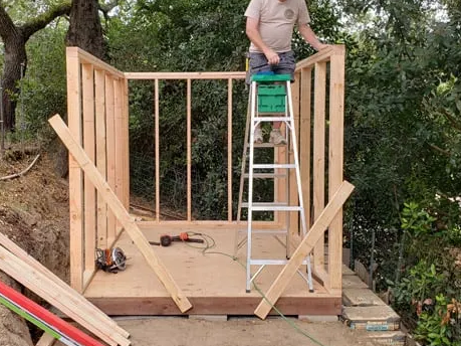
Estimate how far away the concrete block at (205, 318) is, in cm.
401.2
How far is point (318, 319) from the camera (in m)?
3.994
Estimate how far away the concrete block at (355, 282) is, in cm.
467.2
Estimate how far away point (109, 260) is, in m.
4.613
